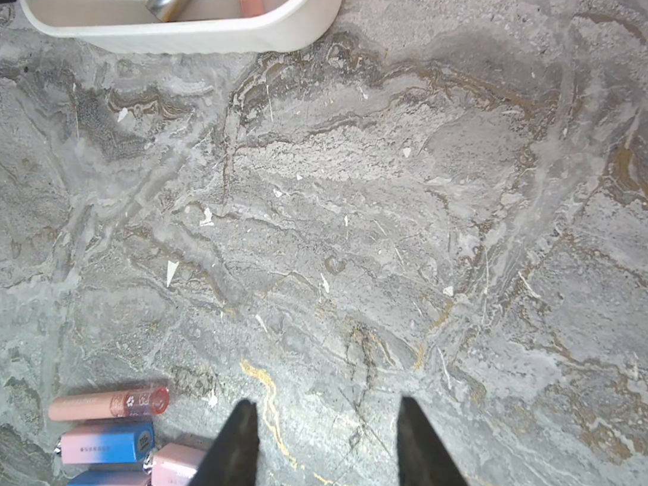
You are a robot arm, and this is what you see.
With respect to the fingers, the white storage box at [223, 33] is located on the left.
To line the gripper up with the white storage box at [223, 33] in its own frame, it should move 6.7 centimetres left and 6.0 centimetres up.
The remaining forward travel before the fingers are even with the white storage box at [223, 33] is 19.8 centimetres.
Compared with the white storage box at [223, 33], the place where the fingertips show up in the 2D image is lower.
